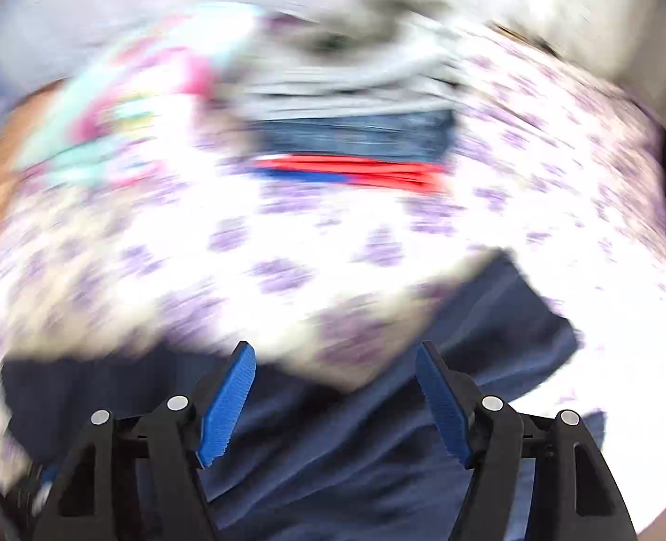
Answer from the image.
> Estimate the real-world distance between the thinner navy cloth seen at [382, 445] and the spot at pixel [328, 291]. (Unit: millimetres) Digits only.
151
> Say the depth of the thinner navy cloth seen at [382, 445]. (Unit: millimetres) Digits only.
206
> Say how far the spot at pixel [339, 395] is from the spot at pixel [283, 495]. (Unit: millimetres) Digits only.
108
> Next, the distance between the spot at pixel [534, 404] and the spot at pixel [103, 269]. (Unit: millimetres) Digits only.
519
